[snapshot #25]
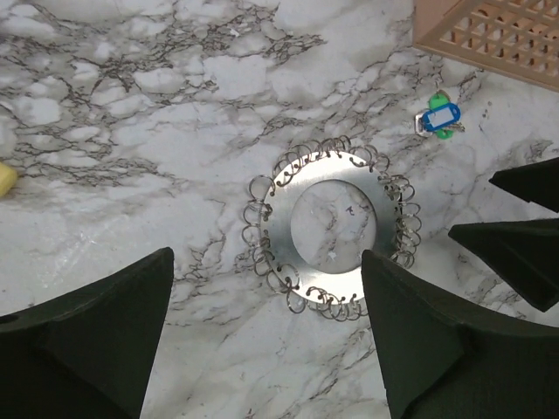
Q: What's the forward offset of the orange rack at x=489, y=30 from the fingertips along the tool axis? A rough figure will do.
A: approximately 27 centimetres
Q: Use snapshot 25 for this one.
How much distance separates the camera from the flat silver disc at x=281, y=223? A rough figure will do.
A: approximately 30 centimetres
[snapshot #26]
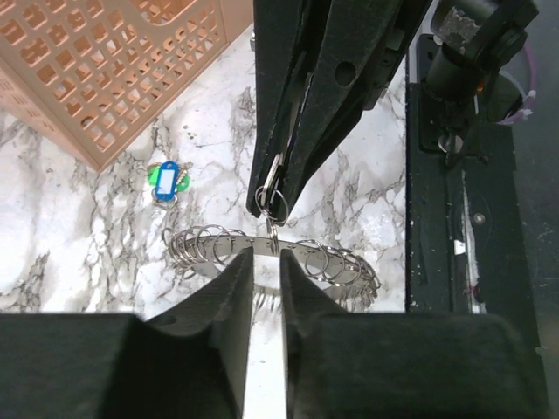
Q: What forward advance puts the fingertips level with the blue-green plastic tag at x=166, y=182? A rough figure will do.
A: approximately 19 centimetres
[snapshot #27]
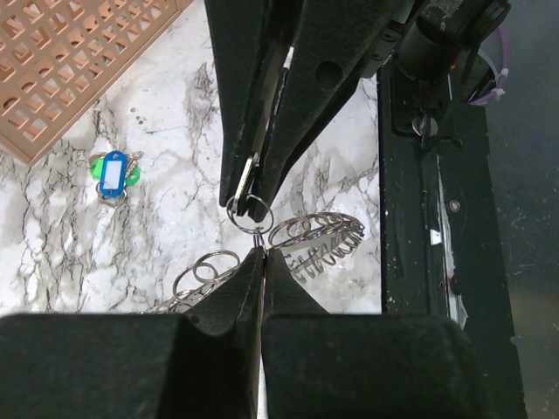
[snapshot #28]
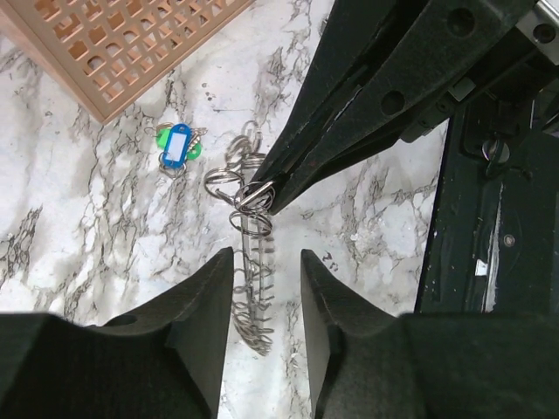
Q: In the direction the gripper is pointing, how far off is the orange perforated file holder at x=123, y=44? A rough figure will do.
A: approximately 24 centimetres
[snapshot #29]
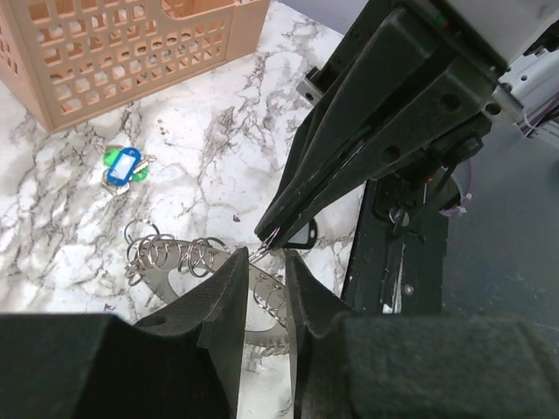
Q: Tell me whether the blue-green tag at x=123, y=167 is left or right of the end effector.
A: left
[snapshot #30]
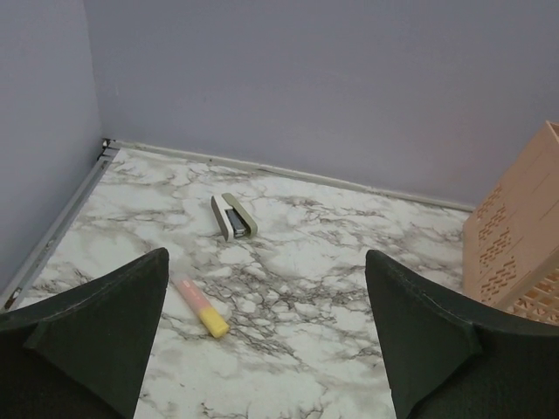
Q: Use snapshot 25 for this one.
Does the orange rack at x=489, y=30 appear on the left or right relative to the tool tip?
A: right
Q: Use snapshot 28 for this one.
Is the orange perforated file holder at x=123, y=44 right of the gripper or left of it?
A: left
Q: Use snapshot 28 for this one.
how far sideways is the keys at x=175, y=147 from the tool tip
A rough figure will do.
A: 10 centimetres left
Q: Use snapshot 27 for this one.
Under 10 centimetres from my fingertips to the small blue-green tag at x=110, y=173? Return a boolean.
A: false
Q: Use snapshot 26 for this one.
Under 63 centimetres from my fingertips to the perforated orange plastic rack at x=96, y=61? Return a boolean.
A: true
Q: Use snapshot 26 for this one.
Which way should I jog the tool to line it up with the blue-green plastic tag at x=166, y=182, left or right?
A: left
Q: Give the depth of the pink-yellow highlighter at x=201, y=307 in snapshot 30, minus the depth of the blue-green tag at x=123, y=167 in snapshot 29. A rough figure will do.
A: 11 centimetres
